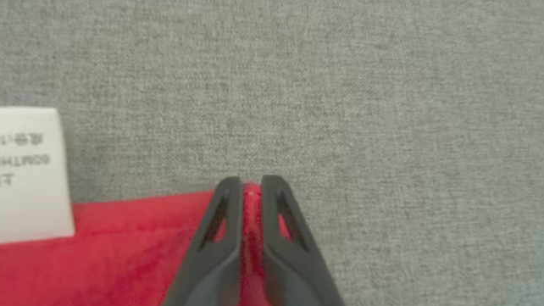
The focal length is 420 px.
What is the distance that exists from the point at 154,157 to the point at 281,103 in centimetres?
4.4

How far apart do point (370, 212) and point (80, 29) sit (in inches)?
4.21

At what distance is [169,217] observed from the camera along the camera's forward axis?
0.110m

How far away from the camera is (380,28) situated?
158 mm

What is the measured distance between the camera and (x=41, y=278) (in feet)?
0.317

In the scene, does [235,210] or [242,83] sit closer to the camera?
[235,210]

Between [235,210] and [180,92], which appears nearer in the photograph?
[235,210]

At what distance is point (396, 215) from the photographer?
0.442 feet

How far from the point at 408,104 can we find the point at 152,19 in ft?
0.301

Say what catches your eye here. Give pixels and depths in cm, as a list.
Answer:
- white care label [3,177]: 8.8 cm

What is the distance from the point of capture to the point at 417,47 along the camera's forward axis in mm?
160

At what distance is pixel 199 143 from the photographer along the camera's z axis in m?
0.124

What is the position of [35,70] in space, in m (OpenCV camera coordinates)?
(-0.069, -0.024, 0.117)

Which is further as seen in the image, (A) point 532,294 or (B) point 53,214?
(A) point 532,294

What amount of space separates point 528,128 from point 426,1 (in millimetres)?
62

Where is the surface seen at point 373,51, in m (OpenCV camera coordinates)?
(0.036, -0.036, 0.154)

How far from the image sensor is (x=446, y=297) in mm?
131

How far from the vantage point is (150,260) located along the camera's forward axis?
0.105m
